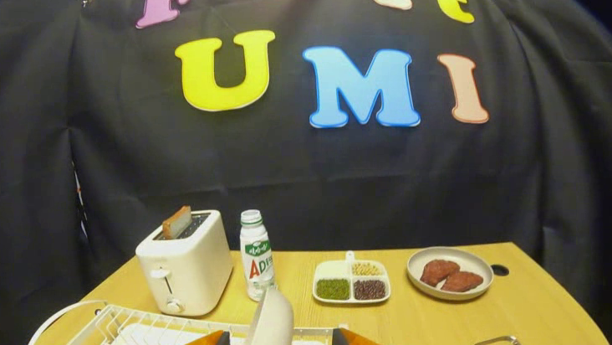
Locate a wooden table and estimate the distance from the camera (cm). x=440, y=325, 32.2cm
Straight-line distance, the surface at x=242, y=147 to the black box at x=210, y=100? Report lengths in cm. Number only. Not in this picture.
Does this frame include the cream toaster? Yes.
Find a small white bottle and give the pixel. x=255, y=254
